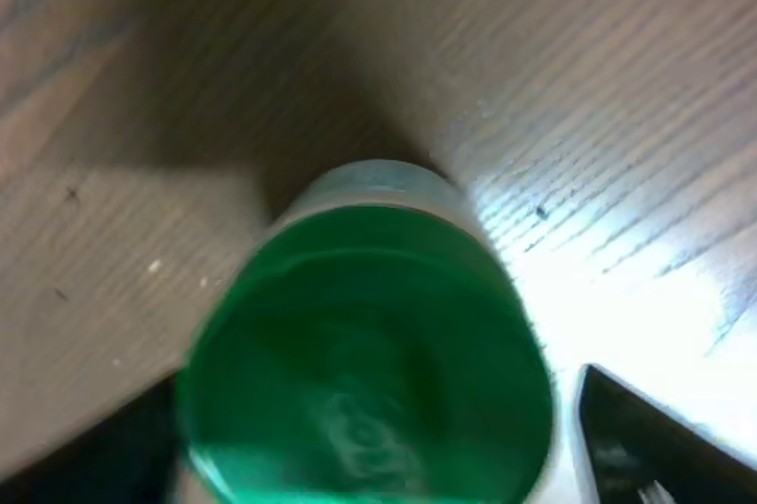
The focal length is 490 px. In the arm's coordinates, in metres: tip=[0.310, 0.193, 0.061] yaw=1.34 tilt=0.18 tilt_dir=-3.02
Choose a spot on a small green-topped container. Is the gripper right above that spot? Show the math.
Small green-topped container: at (367, 383)
Spot straight below the gripper: (376, 410)
Offset right in the picture ≈ 0.000 m
Offset up in the picture ≈ 0.014 m
Picture right, in the arm's axes = (cos(yaw), sin(yaw)) = (cos(1.34), sin(1.34)) = (0.229, 0.973)
Picture up, in the arm's axes = (-sin(yaw), cos(yaw)) = (-0.973, 0.229)
Move = offset right × picture right + offset up × picture up = 0.000 × (0.229, 0.973) + 0.014 × (-0.973, 0.229) = (-0.014, 0.003) m
New position = tip + move = (0.310, 0.193) + (-0.014, 0.003) = (0.296, 0.196) m
Length of the move = √((-0.014)² + 0.003²) = 0.014 m
Lined up (within 0.02 m)? 0.014 < 0.02, so yes
